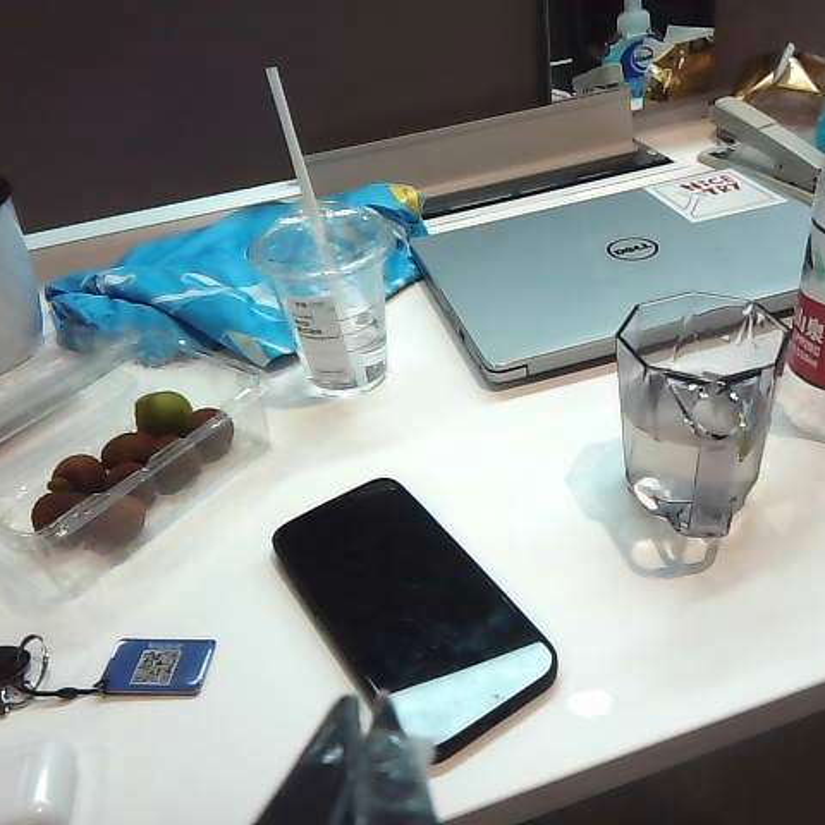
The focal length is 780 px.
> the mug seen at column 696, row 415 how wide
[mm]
It measures about 71 mm.
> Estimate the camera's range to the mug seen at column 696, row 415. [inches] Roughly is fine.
Its depth is about 14 in.
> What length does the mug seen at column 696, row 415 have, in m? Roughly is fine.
0.12 m.
